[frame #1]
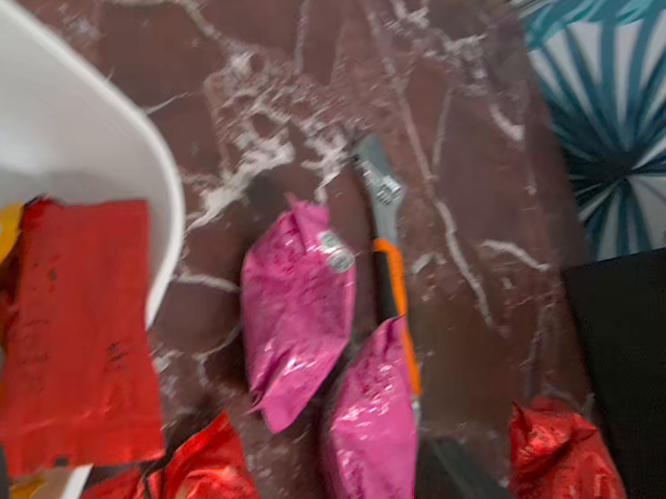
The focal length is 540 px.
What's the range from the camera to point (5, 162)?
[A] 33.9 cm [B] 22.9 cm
B
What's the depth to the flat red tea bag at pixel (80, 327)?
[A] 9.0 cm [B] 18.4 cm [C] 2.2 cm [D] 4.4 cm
B
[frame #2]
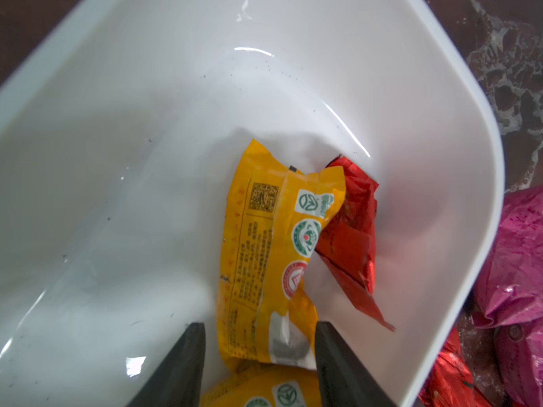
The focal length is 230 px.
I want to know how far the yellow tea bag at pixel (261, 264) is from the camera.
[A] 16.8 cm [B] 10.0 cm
B
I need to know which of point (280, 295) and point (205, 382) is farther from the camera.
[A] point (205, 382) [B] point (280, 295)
A
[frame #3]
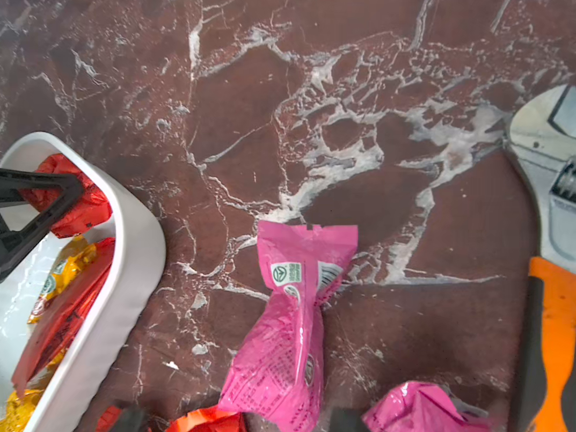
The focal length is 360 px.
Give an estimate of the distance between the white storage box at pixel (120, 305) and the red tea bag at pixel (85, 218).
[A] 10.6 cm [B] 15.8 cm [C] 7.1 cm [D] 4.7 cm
C
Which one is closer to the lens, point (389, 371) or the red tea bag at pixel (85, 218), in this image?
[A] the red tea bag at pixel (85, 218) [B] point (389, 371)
B
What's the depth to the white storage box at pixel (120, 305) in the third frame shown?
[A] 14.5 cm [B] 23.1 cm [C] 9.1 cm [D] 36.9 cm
B
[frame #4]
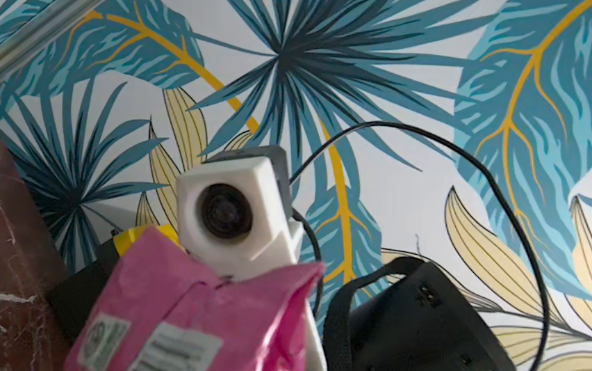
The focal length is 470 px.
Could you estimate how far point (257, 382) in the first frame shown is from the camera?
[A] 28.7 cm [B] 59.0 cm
A
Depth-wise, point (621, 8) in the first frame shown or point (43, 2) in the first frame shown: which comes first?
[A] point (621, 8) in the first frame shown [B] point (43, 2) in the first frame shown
B
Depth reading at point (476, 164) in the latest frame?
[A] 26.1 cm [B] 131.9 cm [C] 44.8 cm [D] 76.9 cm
D
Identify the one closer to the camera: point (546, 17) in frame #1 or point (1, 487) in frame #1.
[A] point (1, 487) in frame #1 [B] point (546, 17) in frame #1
A
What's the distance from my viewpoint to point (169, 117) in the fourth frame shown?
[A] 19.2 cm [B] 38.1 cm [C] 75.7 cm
C
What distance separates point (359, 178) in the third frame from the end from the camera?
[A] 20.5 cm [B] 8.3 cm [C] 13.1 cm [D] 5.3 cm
C
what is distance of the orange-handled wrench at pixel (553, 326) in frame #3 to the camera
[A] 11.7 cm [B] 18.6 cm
B
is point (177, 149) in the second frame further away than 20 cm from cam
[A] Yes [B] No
B
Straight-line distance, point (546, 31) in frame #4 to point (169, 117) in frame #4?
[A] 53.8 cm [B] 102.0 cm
A
